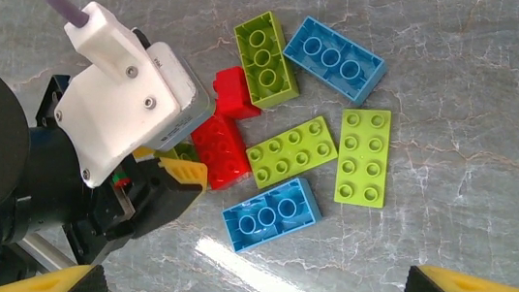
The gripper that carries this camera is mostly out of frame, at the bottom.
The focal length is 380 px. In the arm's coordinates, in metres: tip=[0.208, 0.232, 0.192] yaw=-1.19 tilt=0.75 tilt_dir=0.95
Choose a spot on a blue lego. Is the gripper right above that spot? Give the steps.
Blue lego: at (270, 212)
Going straight down, the gripper lands at: (373, 231)
Gap right in the image ~ -0.067 m
Gap up in the image ~ 0.012 m
Image right, in the arm's axes = (cos(yaw), sin(yaw)) = (cos(-1.19), sin(-1.19)) = (0.372, -0.928)
Image up, in the arm's axes = (-sin(yaw), cos(yaw)) = (0.928, 0.372)
Move = gap right * image right + gap up * image up = -0.067 * (0.372, -0.928) + 0.012 * (0.928, 0.372) = (-0.014, 0.067) m
New position = tip + move = (0.208, 0.232) + (-0.014, 0.067) = (0.194, 0.299) m
Length of the move = sqrt((-0.014)**2 + 0.067**2) = 0.068 m
Lined up (within 0.02 m)? 0.068 >= 0.02, so no
